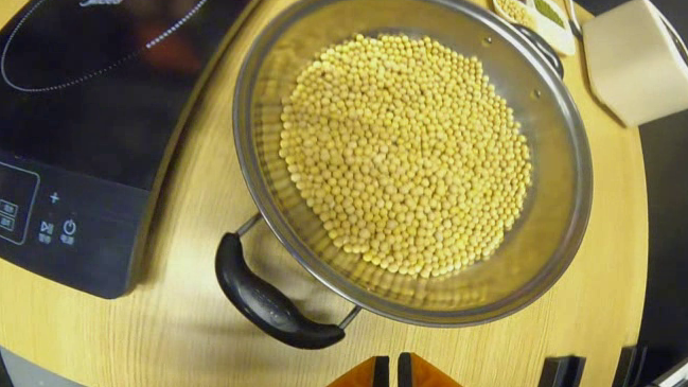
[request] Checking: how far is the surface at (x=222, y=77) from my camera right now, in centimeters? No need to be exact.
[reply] That's 23 cm.
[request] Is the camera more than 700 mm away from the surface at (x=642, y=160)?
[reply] no
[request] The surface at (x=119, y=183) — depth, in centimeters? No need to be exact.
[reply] The surface at (x=119, y=183) sits about 15 cm away.
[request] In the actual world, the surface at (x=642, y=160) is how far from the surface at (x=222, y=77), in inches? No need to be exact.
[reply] Around 23 in, point to point.
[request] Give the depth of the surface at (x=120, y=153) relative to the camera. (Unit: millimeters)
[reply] Its depth is about 157 mm.
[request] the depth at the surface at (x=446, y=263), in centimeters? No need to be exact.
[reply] Depth: 23 cm.
